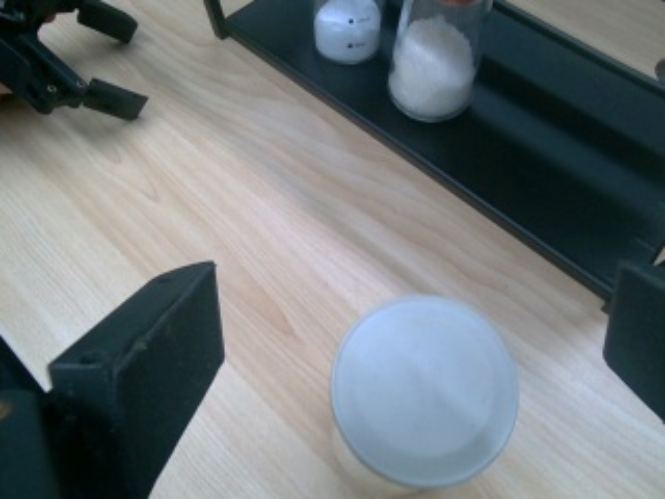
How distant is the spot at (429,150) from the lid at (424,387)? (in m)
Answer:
0.243 meters
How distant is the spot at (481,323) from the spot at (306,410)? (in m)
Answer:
0.159 meters
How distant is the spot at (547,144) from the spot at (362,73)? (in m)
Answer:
0.164 meters
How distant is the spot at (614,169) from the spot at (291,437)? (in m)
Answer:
0.302 meters
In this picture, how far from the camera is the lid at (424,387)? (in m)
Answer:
0.138 meters
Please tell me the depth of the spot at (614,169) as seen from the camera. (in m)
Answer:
0.330 meters
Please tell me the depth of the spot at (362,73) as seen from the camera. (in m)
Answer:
0.386 meters
